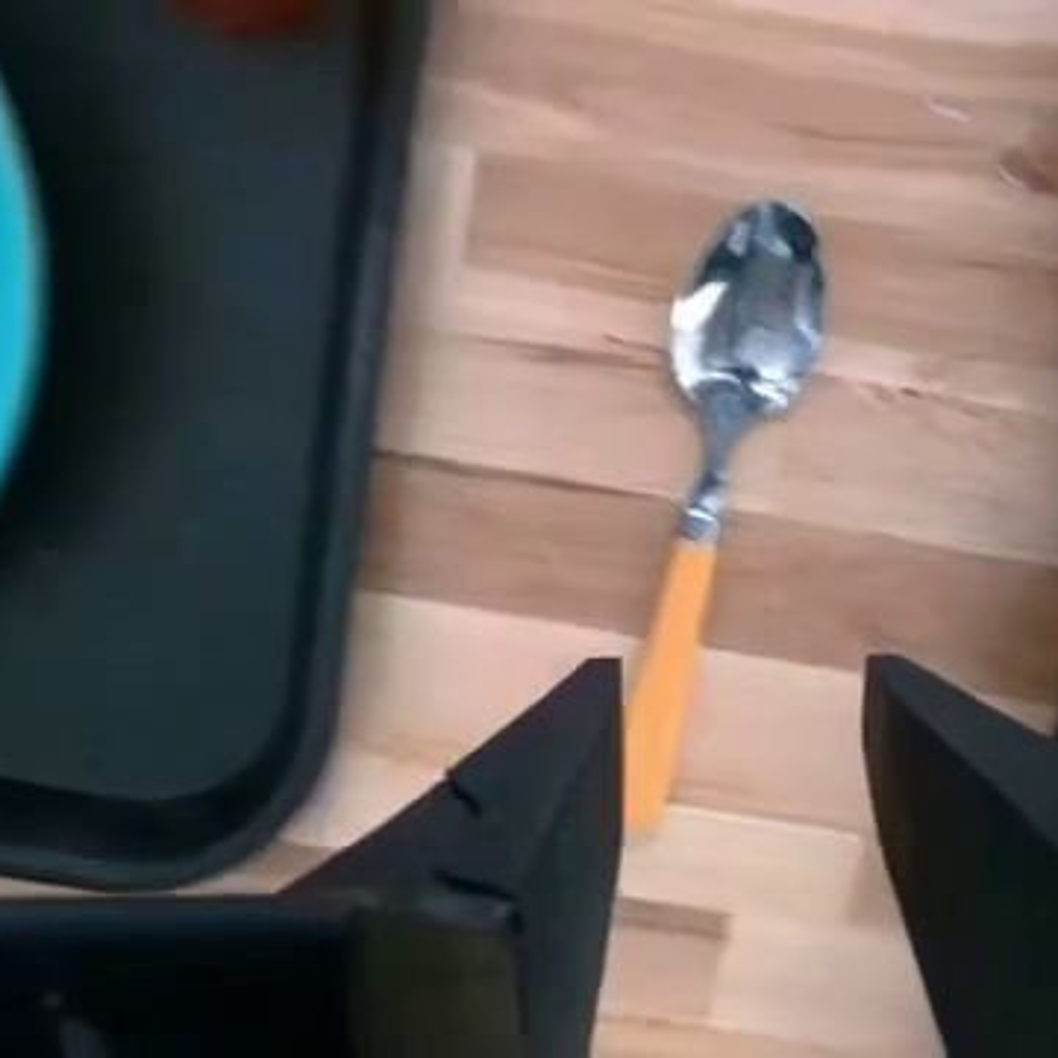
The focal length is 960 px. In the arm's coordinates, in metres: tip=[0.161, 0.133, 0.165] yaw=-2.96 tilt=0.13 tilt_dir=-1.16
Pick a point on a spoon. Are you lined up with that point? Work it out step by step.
Spoon: pixel (718, 442)
Spot straight below the gripper: (720, 457)
Offset right in the image ≈ -0.001 m
Offset up in the image ≈ 0.004 m
Image right, in the arm's axes = (cos(yaw), sin(yaw)) = (cos(-2.96), sin(-2.96)) = (-0.984, -0.181)
Image up, in the arm's axes = (-sin(yaw), cos(yaw)) = (0.181, -0.984)
Move = offset right * image right + offset up * image up = -0.001 * (-0.984, -0.181) + 0.004 * (0.181, -0.984) = (0.002, -0.004) m
New position = tip + move = (0.161, 0.133) + (0.002, -0.004) = (0.163, 0.129) m
Distance to move = sqrt(0.002^2 + (-0.004)^2) = 0.004 m
Lined up (within 0.02 m)? 0.004 < 0.02, so yes
